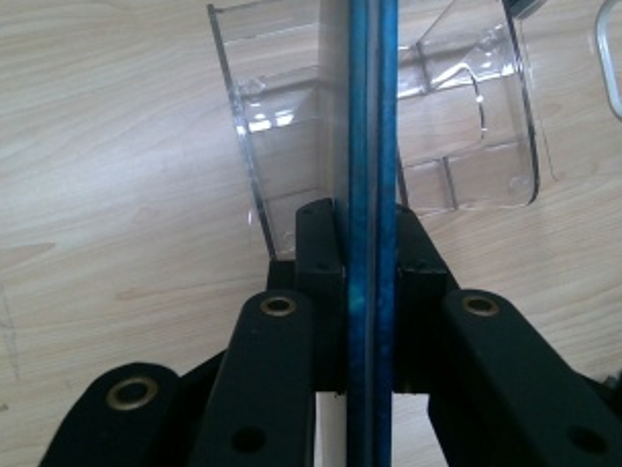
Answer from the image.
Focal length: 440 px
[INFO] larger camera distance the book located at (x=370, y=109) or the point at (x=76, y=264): The point at (x=76, y=264)
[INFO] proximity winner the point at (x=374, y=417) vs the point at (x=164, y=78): The point at (x=374, y=417)
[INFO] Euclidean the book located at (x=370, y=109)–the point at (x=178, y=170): 29.9 cm
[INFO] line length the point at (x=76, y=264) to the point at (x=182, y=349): 10.7 cm
